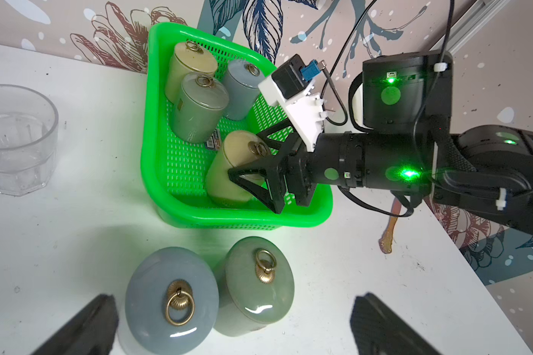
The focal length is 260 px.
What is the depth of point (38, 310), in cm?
23.9
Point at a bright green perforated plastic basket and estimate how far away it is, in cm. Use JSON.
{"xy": [176, 161], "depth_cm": 40.7}
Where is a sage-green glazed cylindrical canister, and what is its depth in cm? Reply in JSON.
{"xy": [254, 275], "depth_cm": 24.9}
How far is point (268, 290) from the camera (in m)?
0.247
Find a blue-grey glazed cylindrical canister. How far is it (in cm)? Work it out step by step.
Position in the image: (168, 314)
Edges: (125, 295), (214, 321)
Size in pixels = √((214 − 125)² + (321 − 295)²) = 93 px
Actual size ≈ 7.6 cm
Distance = focal length × actual size / size in pixels = 260 × 7.6 / 93 = 21.2 cm
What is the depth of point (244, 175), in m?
0.316
